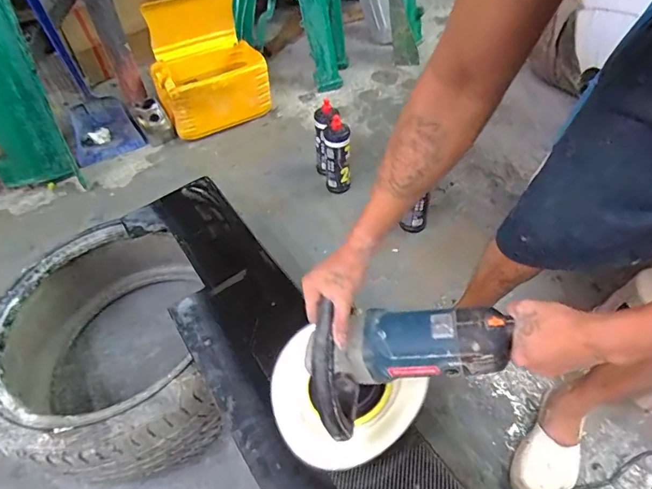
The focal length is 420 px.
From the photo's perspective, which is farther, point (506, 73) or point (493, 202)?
point (493, 202)

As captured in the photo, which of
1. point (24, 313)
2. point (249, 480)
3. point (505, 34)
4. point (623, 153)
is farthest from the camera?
point (24, 313)

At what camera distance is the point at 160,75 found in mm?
1645

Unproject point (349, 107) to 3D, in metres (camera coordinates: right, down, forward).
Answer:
(0.105, -0.607, 1.893)

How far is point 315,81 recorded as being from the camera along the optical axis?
6.209 ft

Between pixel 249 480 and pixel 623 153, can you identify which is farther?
pixel 249 480

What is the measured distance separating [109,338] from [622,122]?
1.185 metres

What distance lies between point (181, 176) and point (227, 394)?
1.035m

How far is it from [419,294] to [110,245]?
101.0 centimetres

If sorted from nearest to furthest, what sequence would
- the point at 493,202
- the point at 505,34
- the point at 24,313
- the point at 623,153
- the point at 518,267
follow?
the point at 505,34, the point at 623,153, the point at 518,267, the point at 24,313, the point at 493,202

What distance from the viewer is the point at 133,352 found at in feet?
3.620

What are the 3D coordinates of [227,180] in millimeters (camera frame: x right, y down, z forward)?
(-339, -220, 1456)

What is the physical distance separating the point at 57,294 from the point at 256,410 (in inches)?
26.79

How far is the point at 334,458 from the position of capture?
1.993 ft

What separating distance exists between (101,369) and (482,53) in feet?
3.627

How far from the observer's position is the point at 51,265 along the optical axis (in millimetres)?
1033

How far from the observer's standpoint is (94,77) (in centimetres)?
244.5

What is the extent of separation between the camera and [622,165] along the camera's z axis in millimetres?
565

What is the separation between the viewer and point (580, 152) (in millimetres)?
565

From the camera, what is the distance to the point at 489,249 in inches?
31.99

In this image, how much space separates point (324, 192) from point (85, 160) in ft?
3.437

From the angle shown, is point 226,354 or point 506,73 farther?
point 226,354

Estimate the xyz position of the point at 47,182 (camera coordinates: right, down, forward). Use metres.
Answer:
(-1.090, -0.239, 1.638)
